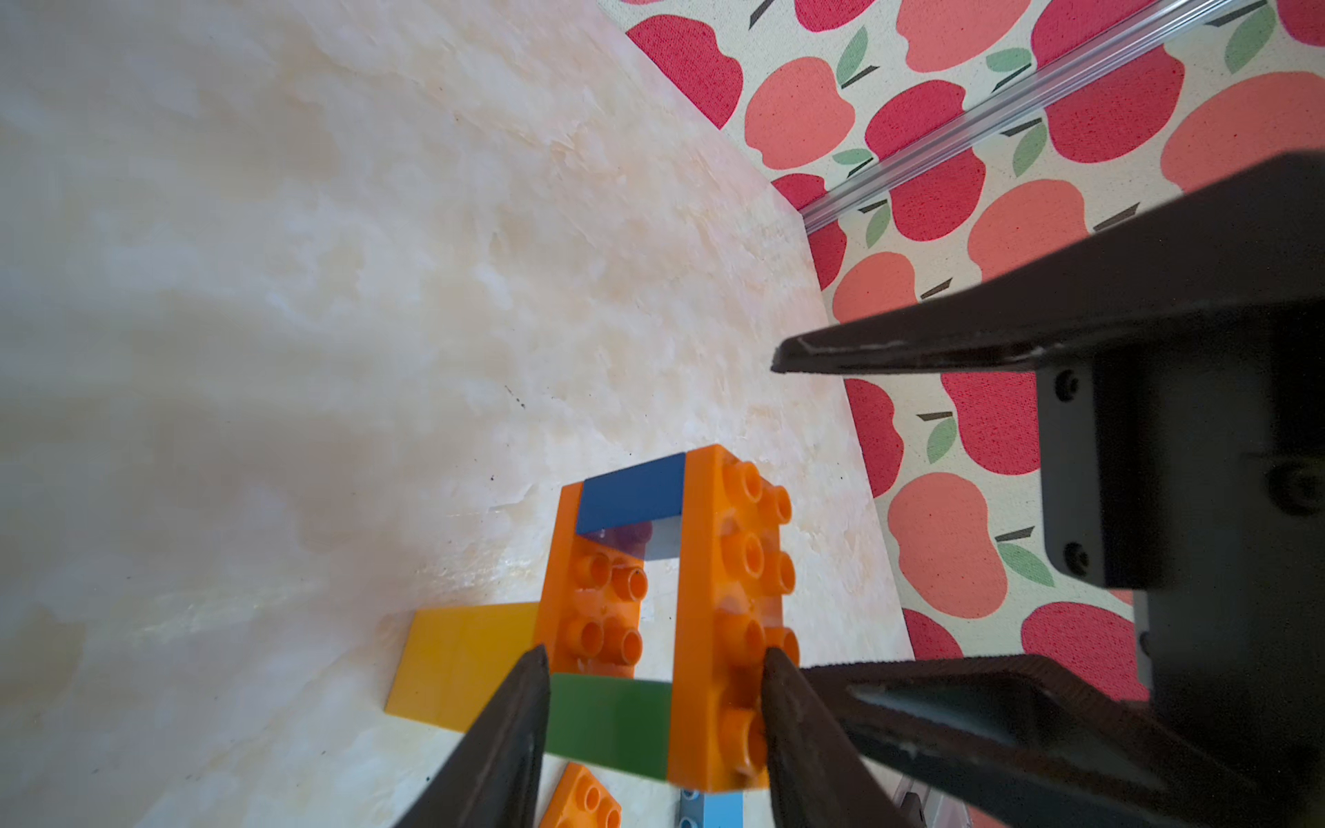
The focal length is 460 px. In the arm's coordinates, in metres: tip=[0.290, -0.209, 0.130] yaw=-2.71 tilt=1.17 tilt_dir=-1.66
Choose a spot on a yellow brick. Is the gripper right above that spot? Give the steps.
Yellow brick: at (466, 645)
Going straight down, the gripper lands at: (593, 665)
Offset right in the picture ≈ 0.003 m
Offset up in the picture ≈ 0.004 m
Picture right, in the arm's axes = (cos(yaw), sin(yaw)) = (cos(-2.71), sin(-2.71)) = (-0.908, -0.418)
Picture up, in the arm's axes = (-sin(yaw), cos(yaw)) = (0.418, -0.908)
Move = offset right × picture right + offset up × picture up = 0.003 × (-0.908, -0.418) + 0.004 × (0.418, -0.908) = (-0.001, -0.005) m
Target = tip + move = (0.290, -0.209) + (-0.001, -0.005) = (0.289, -0.214) m
Distance to move = √((-0.001)² + (-0.005)²) = 0.005 m
Lined up (within 0.02 m)? 0.005 < 0.02, so yes
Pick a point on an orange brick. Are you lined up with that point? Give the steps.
Orange brick: at (595, 584)
Going straight down, the gripper lands at: (593, 665)
Offset right in the picture ≈ -0.001 m
Offset up in the picture ≈ 0.016 m
Picture right, in the arm's axes = (cos(yaw), sin(yaw)) = (cos(-2.71), sin(-2.71)) = (-0.908, -0.418)
Picture up, in the arm's axes = (-sin(yaw), cos(yaw)) = (0.418, -0.908)
Move = offset right × picture right + offset up × picture up = -0.001 × (-0.908, -0.418) + 0.016 × (0.418, -0.908) = (0.008, -0.014) m
Target = tip + move = (0.290, -0.209) + (0.008, -0.014) = (0.298, -0.223) m
Distance to move = √(0.008² + (-0.014)²) = 0.016 m
Lined up (within 0.02 m)? 0.016 < 0.02, so yes
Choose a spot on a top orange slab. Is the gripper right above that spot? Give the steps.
Top orange slab: at (738, 573)
Going straight down, the gripper lands at: (593, 665)
Offset right in the picture ≈ 0.002 m
Offset up in the picture ≈ 0.016 m
Picture right, in the arm's axes = (cos(yaw), sin(yaw)) = (cos(-2.71), sin(-2.71)) = (-0.908, -0.418)
Picture up, in the arm's axes = (-sin(yaw), cos(yaw)) = (0.418, -0.908)
Move = offset right × picture right + offset up × picture up = 0.002 × (-0.908, -0.418) + 0.016 × (0.418, -0.908) = (0.005, -0.015) m
Target = tip + move = (0.290, -0.209) + (0.005, -0.015) = (0.295, -0.224) m
Distance to move = √(0.005² + (-0.015)²) = 0.016 m
Lined up (within 0.02 m)? 0.016 < 0.02, so yes
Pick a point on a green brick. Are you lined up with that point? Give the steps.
Green brick: at (609, 717)
Going straight down, the gripper lands at: (593, 665)
Offset right in the picture ≈ -0.009 m, after correcting for the viewing angle (in raw pixels, the point is right of the landing spot)
Offset up in the picture ≈ -0.008 m
Picture right, in the arm's axes = (cos(yaw), sin(yaw)) = (cos(-2.71), sin(-2.71)) = (-0.908, -0.418)
Picture up, in the arm's axes = (-sin(yaw), cos(yaw)) = (0.418, -0.908)
Move = offset right × picture right + offset up × picture up = -0.009 × (-0.908, -0.418) + (-0.008) × (0.418, -0.908) = (0.005, 0.011) m
Target = tip + move = (0.290, -0.209) + (0.005, 0.011) = (0.295, -0.198) m
Distance to move = √(0.005² + 0.011²) = 0.012 m
Lined up (within 0.02 m)? 0.012 < 0.02, so yes
